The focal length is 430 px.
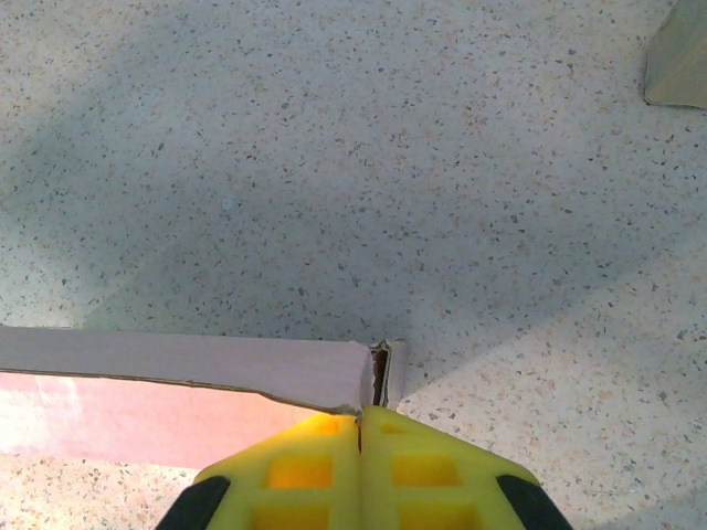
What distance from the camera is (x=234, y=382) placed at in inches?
3.54

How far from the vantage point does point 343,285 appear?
0.795 ft

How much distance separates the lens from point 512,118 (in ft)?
0.80

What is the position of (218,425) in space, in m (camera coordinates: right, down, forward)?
(-0.030, 0.034, 0.094)

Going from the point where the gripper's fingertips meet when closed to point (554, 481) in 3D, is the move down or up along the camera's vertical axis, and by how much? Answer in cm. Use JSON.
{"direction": "down", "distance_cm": 6.8}

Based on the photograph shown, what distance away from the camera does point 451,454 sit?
70 millimetres

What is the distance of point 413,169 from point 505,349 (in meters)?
0.11

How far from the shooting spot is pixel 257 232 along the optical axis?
25.6 centimetres

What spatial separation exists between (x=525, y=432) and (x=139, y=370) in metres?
0.19

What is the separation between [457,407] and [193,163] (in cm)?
21.3

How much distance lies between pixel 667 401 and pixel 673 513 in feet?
0.16

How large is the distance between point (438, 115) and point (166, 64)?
18.7 centimetres

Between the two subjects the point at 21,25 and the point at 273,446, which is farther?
the point at 21,25

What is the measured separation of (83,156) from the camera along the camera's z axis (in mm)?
287

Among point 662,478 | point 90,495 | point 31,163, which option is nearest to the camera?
point 662,478

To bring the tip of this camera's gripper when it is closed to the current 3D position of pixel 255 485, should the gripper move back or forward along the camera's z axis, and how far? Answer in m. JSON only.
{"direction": "back", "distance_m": 0.031}

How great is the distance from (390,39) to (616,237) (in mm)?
176

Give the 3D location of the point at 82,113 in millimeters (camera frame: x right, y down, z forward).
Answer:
(-187, -107, 293)

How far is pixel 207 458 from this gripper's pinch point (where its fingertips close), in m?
0.04

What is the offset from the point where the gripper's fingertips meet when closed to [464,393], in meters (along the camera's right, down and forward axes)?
(0.055, 0.029, 0.128)

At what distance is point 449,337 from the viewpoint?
0.23 metres

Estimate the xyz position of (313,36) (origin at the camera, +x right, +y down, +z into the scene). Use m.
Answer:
(-0.027, -0.149, 0.275)

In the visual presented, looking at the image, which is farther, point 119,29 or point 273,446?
point 119,29

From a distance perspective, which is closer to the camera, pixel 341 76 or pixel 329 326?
pixel 329 326

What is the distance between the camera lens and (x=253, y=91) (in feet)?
0.90

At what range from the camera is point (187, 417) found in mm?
95

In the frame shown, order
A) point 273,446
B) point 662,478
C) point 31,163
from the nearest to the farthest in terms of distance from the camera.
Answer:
point 273,446, point 662,478, point 31,163
